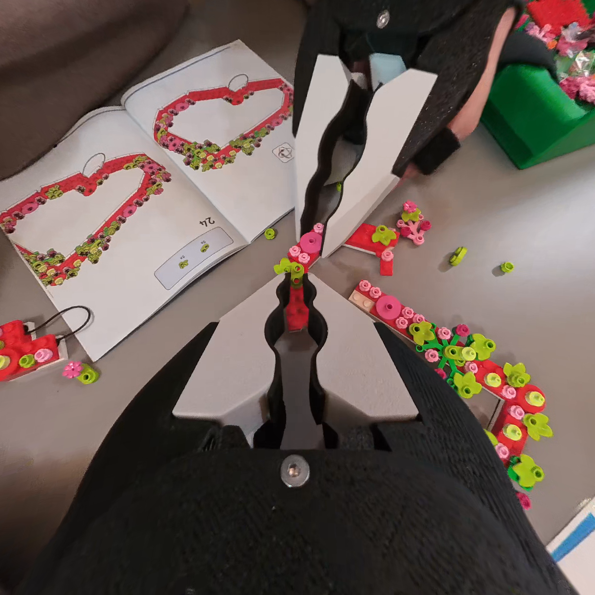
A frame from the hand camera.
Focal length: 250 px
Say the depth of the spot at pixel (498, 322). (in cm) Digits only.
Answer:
17.2
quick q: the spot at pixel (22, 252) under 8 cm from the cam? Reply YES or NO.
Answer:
NO
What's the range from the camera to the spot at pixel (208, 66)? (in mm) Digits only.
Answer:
222
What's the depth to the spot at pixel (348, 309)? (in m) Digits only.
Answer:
0.103
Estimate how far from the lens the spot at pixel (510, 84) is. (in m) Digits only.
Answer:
0.175
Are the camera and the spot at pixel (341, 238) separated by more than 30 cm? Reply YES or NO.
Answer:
NO
